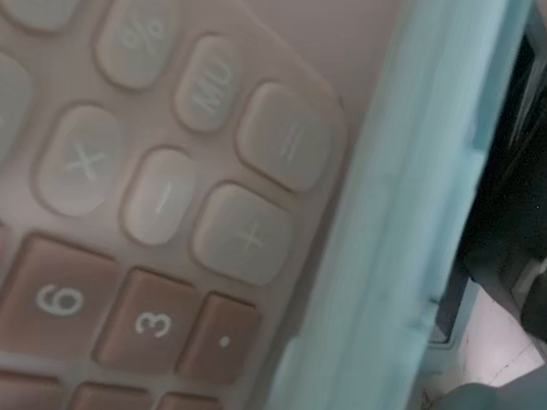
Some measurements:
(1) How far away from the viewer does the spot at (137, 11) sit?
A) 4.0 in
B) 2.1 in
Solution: A)
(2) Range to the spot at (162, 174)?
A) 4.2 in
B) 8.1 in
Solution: A)
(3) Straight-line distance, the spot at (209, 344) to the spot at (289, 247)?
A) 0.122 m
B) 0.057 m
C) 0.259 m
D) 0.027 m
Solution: D)
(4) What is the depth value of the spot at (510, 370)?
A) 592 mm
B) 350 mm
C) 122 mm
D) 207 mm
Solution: D)
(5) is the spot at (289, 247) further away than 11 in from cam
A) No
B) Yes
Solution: A)
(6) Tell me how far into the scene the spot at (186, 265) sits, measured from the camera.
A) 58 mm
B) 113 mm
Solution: B)
